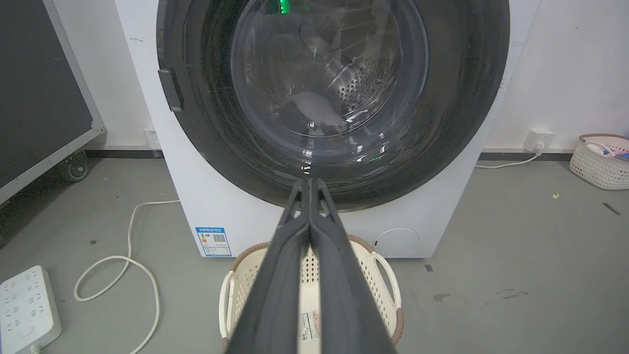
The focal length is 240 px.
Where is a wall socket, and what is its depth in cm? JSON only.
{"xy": [540, 135], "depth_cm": 100.4}
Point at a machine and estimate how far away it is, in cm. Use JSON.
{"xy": [344, 91], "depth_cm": 43.6}
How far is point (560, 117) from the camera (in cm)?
99.5
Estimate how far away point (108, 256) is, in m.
0.66
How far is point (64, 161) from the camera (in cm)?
89.5
